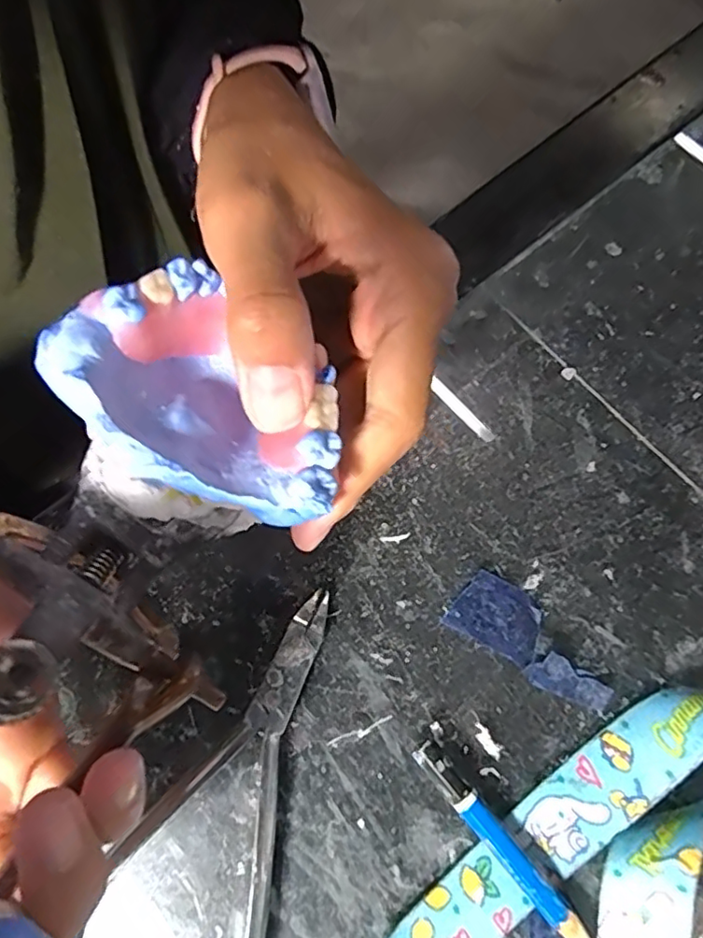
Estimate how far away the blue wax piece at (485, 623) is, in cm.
18.8
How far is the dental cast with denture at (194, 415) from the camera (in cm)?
14.1
